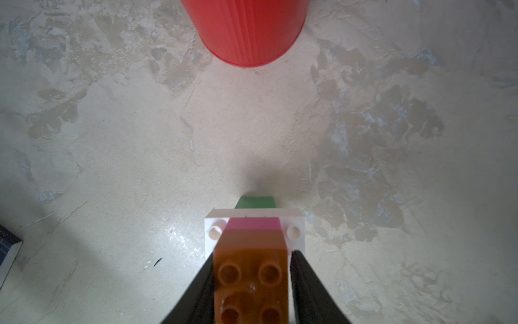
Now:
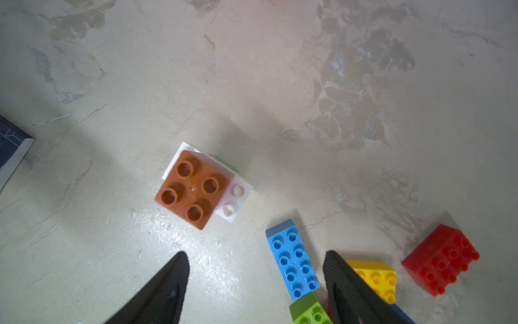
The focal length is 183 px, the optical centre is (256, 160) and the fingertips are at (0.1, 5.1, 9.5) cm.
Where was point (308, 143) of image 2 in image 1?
[306, 235]
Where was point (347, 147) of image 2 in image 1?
[355, 238]
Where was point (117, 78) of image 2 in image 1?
[94, 173]
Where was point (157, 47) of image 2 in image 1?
[132, 137]
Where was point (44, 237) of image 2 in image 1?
out of view
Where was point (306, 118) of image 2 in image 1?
[303, 205]
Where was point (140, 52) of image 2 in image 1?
[115, 143]
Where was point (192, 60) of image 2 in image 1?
[169, 148]
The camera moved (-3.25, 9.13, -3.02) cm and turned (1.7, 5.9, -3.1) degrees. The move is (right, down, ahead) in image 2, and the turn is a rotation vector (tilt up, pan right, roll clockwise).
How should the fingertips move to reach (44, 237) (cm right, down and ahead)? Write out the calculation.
In image 1: out of view, so can't triangulate
Depth ~ 19.2 cm
Right of the camera ~ -22.4 cm
Down from the camera ~ 7.6 cm
Offset = (right, down, depth) - fingertips = (-22.4, 7.6, 19.2) - (0.1, 5.1, 9.5) = (-22.5, 2.5, 9.7) cm
Would closing now pinch that exact spot? no
